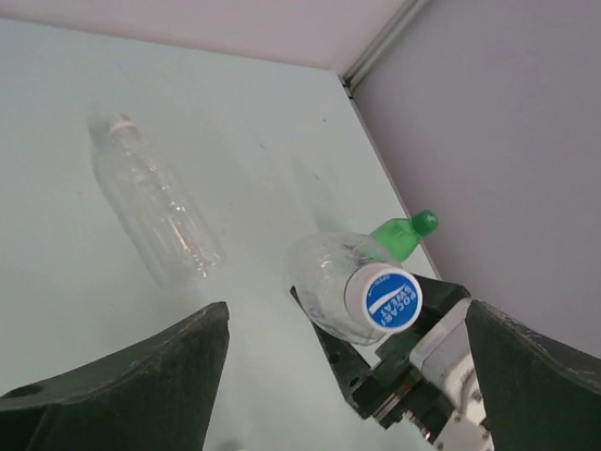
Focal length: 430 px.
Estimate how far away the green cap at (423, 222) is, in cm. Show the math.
Actual span ≈ 3.4 cm
Endpoints: (414, 229), (436, 215)
Span in the image = √((436 - 414)² + (229 - 215)²) = 26 px
Distance from the camera = focal length · actual span / span in the image = 430 · 3.4 / 26 = 56.2 cm
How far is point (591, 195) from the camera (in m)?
0.640
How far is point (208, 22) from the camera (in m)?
0.616
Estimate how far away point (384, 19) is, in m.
0.785
